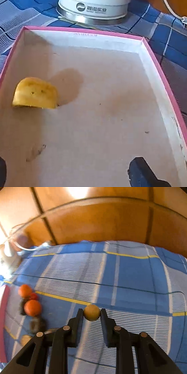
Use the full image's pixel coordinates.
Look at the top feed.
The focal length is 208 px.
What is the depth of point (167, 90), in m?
0.22
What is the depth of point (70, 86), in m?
0.24
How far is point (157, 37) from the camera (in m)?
0.36
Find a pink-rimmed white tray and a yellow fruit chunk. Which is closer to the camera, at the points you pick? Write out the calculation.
Pink-rimmed white tray: pixel (167, 88), depth: about 21.9 cm
Yellow fruit chunk: pixel (35, 98), depth: about 19.8 cm
Compare the depths: 19.8 < 21.9
Closer to the camera: yellow fruit chunk
